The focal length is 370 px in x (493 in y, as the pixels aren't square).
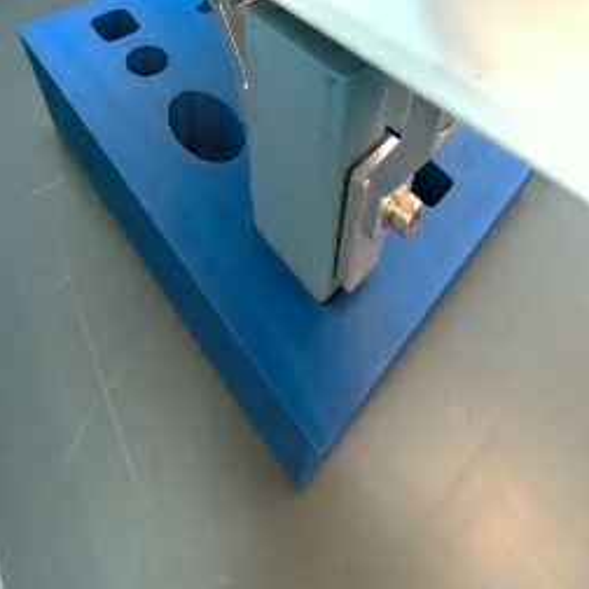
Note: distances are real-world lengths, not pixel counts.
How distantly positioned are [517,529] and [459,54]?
0.16m

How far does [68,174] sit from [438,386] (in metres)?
0.23

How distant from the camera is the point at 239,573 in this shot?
0.463ft

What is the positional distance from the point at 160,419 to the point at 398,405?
0.370ft

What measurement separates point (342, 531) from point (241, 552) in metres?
0.04

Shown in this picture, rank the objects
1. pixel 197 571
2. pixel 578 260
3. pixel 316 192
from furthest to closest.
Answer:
pixel 578 260
pixel 197 571
pixel 316 192

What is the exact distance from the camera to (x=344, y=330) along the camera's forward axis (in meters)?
0.14

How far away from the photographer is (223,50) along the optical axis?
204 mm

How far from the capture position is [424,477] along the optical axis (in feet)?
0.55

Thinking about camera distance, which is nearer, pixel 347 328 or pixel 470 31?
pixel 470 31

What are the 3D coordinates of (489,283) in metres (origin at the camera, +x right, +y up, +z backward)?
(0.117, 0.005, -0.221)

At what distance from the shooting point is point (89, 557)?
137mm

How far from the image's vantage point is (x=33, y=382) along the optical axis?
163 mm

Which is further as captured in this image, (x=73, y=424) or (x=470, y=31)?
(x=73, y=424)

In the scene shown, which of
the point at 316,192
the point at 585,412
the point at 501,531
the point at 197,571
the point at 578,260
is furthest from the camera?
the point at 578,260

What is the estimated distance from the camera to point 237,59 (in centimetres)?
13.0

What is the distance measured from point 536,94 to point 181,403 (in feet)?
0.51

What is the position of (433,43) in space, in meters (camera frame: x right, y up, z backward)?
(0.026, 0.035, -0.068)

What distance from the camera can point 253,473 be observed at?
0.16 meters

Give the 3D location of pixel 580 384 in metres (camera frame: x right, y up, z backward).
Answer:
(0.154, -0.036, -0.198)

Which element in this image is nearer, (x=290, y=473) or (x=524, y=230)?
(x=290, y=473)

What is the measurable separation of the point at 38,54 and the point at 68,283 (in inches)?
3.51

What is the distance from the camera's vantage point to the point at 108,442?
15.6 centimetres
